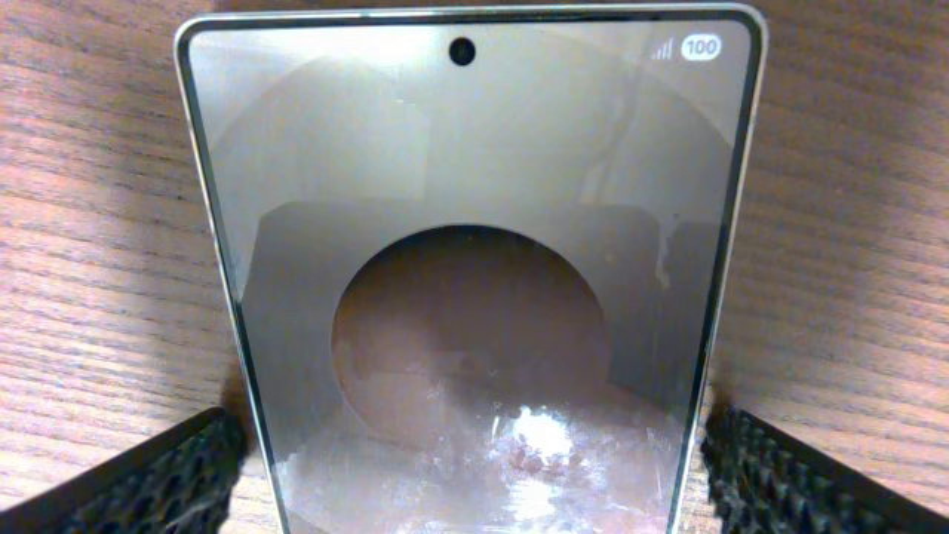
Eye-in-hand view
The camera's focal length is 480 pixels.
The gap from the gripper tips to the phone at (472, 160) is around 6cm.
